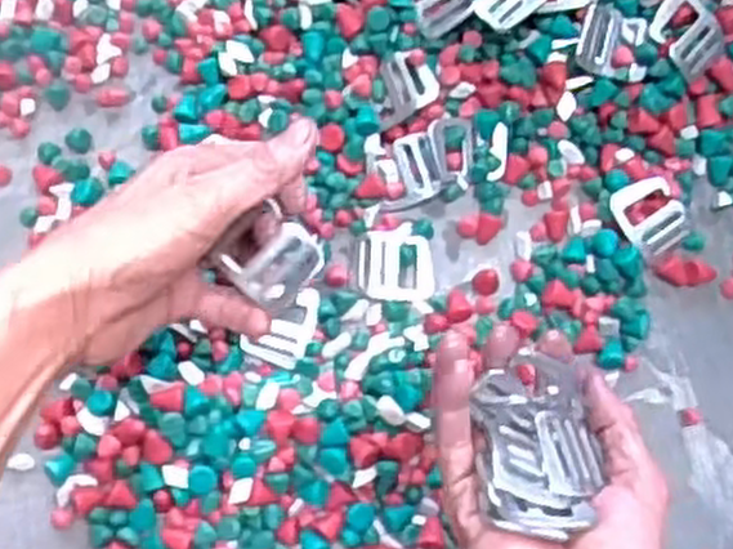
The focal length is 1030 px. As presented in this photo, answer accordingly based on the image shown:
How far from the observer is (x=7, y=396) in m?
0.344

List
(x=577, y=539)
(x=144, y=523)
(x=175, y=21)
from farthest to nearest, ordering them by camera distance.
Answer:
1. (x=175, y=21)
2. (x=144, y=523)
3. (x=577, y=539)

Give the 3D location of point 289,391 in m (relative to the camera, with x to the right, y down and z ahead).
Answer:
(-0.039, 0.059, 0.523)

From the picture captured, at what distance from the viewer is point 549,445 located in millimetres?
409

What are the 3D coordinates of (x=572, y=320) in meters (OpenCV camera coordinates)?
(0.111, 0.024, 0.552)

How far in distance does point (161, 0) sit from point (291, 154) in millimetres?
254

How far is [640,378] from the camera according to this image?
552 millimetres

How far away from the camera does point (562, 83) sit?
56.2cm

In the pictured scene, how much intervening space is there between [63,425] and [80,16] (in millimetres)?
236

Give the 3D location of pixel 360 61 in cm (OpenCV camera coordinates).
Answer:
(-0.4, -11.9, 56.8)

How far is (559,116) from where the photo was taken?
0.571m

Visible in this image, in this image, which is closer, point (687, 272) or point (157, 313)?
point (157, 313)

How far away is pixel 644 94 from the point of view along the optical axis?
562 mm

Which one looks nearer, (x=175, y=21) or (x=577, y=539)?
(x=577, y=539)

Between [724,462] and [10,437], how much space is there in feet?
1.194

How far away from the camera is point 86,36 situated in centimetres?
58.5

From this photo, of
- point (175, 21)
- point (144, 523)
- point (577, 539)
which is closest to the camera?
point (577, 539)

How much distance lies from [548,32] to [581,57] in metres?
0.024

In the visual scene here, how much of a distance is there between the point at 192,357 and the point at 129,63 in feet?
0.587

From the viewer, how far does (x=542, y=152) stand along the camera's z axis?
56.9cm

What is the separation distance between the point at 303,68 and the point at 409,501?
24.5 centimetres

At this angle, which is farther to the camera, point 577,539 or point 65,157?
point 65,157

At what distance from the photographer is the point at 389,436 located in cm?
52.5
